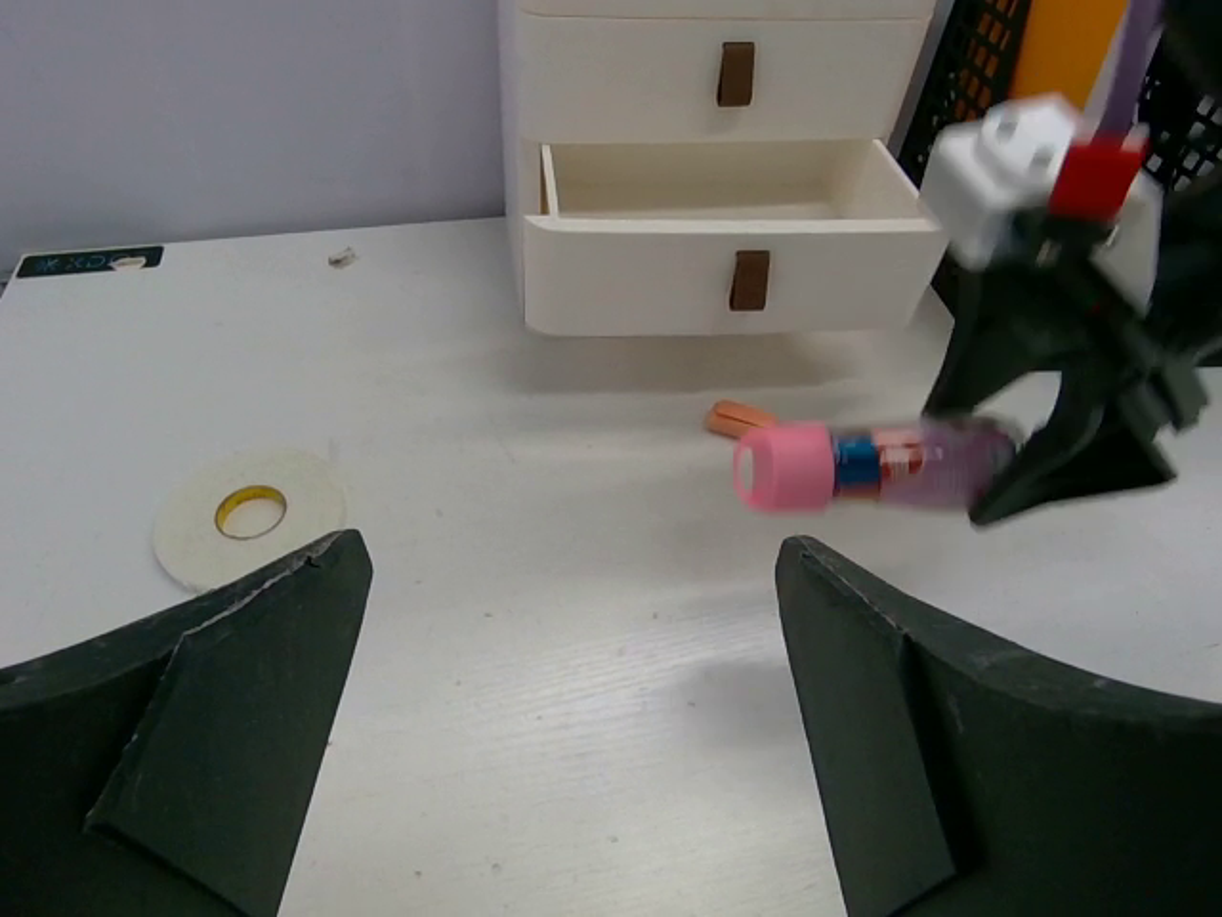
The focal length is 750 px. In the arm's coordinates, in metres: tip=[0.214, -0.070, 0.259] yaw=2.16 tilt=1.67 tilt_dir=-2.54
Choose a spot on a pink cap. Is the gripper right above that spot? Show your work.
Pink cap: pixel (791, 476)
Going straight down, the gripper lands at: (546, 905)
Offset right in the image ≈ 0.099 m
Offset up in the image ≈ 0.142 m
Image right, in the arm's axes = (cos(yaw), sin(yaw)) = (cos(2.16), sin(2.16)) = (-0.556, 0.831)
Image up, in the arm's axes = (-sin(yaw), cos(yaw)) = (-0.831, -0.556)
Move = offset right · image right + offset up · image up = 0.099 · (-0.556, 0.831) + 0.142 · (-0.831, -0.556) = (-0.173, 0.003) m
New position = tip + move = (0.214, -0.070) + (-0.173, 0.003) = (0.041, -0.067) m
Distance to move = √((-0.173)² + 0.003²) = 0.173 m
Lined up (within 0.02 m)? 0.173 ≥ 0.02, so no
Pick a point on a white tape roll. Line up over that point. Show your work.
White tape roll: pixel (205, 558)
Going straight down, the gripper lands at: (546, 905)
Offset right in the image ≈ -0.208 m
Offset up in the image ≈ 0.171 m
Image right, in the arm's axes = (cos(yaw), sin(yaw)) = (cos(2.16), sin(2.16)) = (-0.556, 0.831)
Image up, in the arm's axes = (-sin(yaw), cos(yaw)) = (-0.831, -0.556)
Move = offset right · image right + offset up · image up = -0.208 · (-0.556, 0.831) + 0.171 · (-0.831, -0.556) = (-0.026, -0.268) m
New position = tip + move = (0.214, -0.070) + (-0.026, -0.268) = (0.188, -0.338) m
Distance to move = √((-0.026)² + (-0.268)²) = 0.269 m
Lined up already (within 0.02 m)? 0.269 ≥ 0.02, so no
